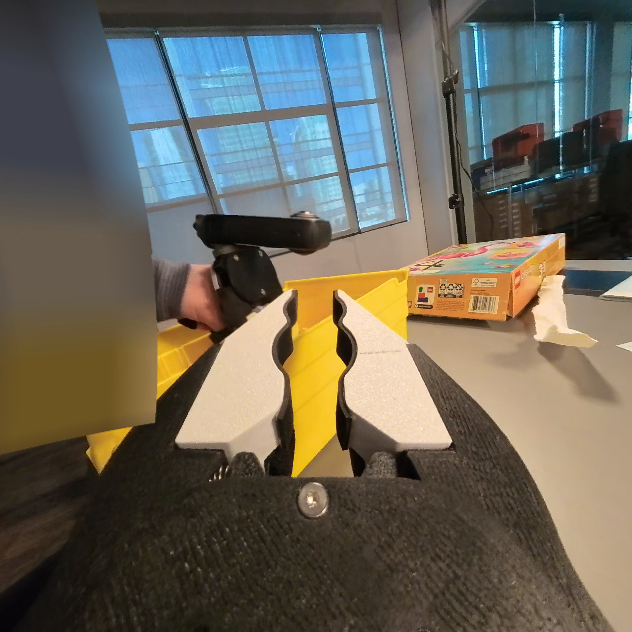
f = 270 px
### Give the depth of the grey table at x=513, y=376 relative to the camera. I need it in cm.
23.8 centimetres

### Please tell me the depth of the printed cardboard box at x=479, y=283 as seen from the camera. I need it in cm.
34.0 centimetres

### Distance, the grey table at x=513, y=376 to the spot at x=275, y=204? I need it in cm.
298.6 centimetres

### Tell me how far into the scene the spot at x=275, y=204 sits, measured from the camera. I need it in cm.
287.5 centimetres

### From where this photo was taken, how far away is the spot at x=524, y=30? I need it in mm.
3539 millimetres

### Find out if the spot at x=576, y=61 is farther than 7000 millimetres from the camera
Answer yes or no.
No

